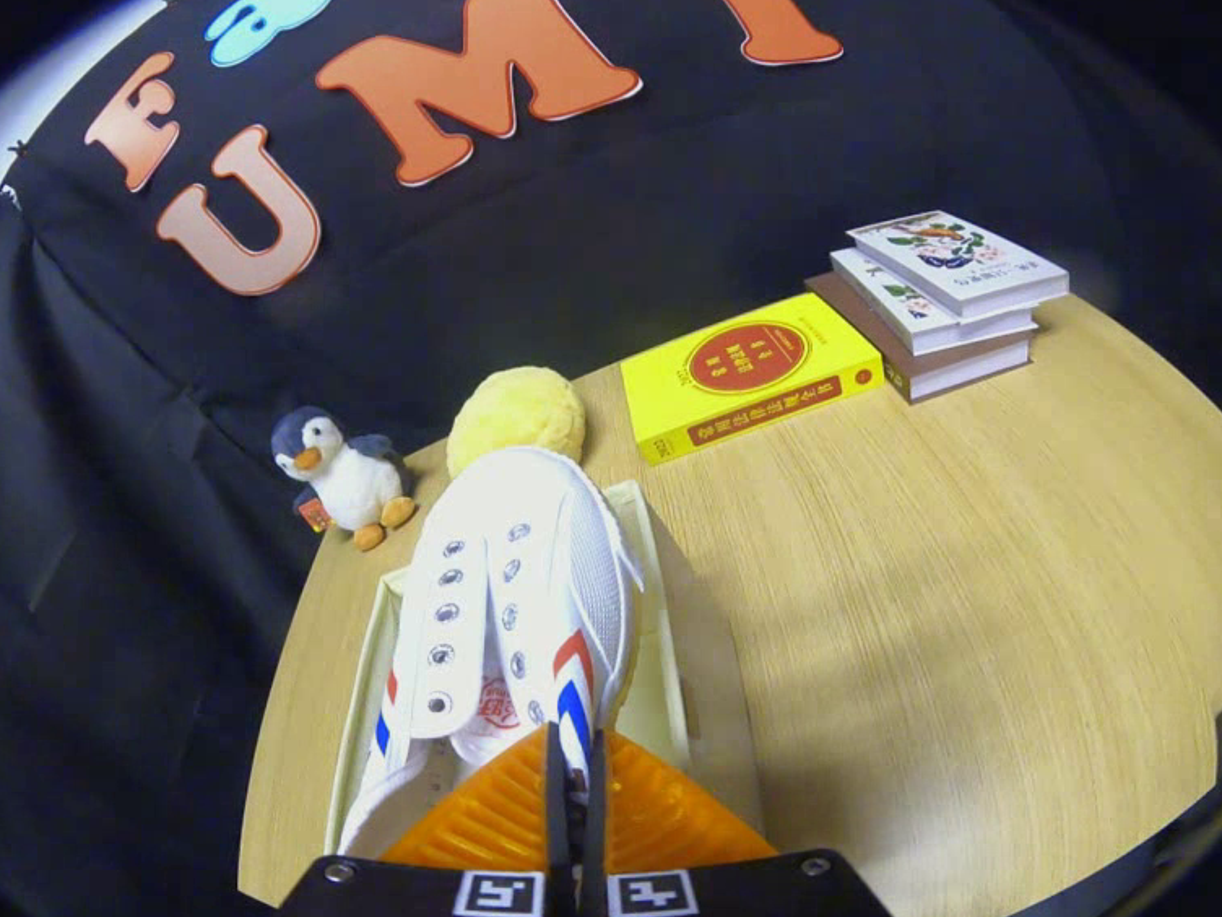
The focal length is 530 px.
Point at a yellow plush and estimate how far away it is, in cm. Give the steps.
Position in the image: (517, 415)
Edge pixels: (452, 427), (586, 409)
Size in the image = sqrt((586 - 452)^2 + (427 - 409)^2) = 135 px
Real size: about 14.9 cm
Depth = focal length * real size / size in the image = 530 * 14.9 / 135 = 58.5 cm
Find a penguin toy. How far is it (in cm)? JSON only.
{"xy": [346, 477], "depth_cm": 66.2}
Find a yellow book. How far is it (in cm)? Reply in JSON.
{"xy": [748, 379], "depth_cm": 52.0}
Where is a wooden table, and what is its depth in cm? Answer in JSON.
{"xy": [980, 623], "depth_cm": 27.8}
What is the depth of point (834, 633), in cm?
33.5
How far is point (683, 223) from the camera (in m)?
0.643
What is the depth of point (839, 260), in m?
0.559
